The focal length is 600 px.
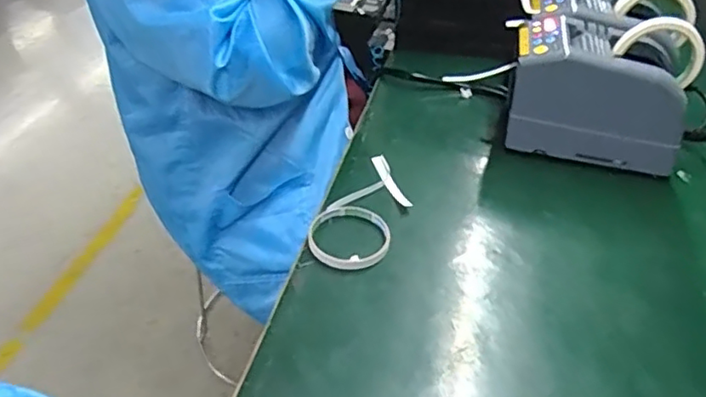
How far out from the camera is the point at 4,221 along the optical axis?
1.699 m

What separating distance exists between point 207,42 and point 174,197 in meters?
0.307

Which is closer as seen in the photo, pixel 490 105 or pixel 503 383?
pixel 503 383

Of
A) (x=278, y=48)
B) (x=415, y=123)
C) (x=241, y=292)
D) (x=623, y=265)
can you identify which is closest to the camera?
(x=623, y=265)

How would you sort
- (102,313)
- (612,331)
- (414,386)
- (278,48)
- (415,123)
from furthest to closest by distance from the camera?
(102,313)
(415,123)
(278,48)
(612,331)
(414,386)

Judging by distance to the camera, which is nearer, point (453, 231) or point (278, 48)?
point (453, 231)

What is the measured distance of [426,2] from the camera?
848mm

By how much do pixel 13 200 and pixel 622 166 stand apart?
5.485ft

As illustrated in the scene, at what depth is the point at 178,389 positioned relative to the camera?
117.3 centimetres

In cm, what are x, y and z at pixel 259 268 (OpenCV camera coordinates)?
(-13.6, 10.1, 87.1)

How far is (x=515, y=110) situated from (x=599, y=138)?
10.2cm

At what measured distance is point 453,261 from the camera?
576mm

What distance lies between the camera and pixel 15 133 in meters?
1.936

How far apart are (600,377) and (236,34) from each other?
19.83 inches

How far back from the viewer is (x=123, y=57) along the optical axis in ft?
2.517

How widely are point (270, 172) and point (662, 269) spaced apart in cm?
50.8

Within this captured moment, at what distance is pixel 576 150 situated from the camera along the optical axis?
0.705 metres

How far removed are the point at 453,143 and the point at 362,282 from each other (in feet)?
0.849

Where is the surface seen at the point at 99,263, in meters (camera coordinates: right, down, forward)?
(-0.601, 0.154, 1.432)

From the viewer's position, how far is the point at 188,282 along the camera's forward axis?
4.601 feet

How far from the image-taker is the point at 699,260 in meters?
0.602

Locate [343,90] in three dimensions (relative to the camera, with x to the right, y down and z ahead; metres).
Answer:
(-0.014, -0.160, 0.896)
